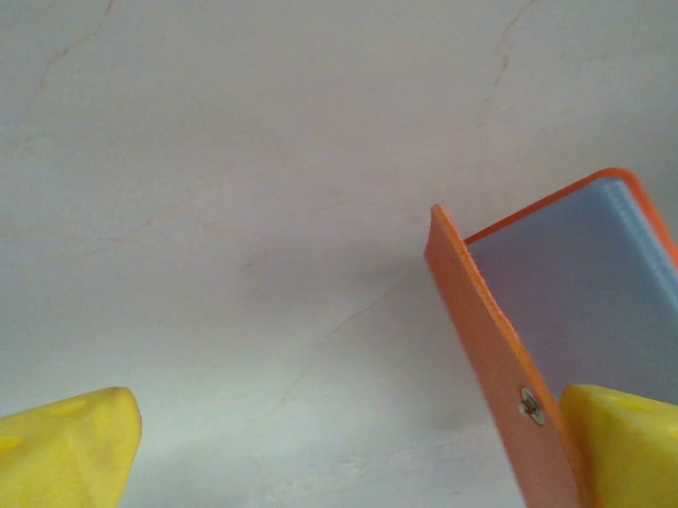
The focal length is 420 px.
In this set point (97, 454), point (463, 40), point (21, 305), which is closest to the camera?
point (97, 454)

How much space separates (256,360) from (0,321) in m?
0.096

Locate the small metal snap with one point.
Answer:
[527,404]

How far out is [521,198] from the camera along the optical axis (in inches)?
7.32

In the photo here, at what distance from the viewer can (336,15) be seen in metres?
0.175

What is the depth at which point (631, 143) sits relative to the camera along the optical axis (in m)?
0.195

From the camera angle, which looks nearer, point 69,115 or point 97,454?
point 97,454

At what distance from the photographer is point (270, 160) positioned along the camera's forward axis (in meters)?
0.169

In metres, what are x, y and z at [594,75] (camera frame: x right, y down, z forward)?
(0.119, -0.083, 0.192)

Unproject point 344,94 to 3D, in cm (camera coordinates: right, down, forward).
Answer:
(0.2, -6.7, 17.5)

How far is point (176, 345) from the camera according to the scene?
162mm

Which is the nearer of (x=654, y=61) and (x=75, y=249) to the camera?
(x=75, y=249)

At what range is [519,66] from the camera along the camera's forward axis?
7.35 inches

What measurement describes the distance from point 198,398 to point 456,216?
0.427ft

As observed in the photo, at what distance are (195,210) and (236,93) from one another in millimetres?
50

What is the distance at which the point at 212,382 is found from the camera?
16.4cm

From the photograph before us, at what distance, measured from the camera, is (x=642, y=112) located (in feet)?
0.642

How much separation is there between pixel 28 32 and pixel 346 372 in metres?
0.181
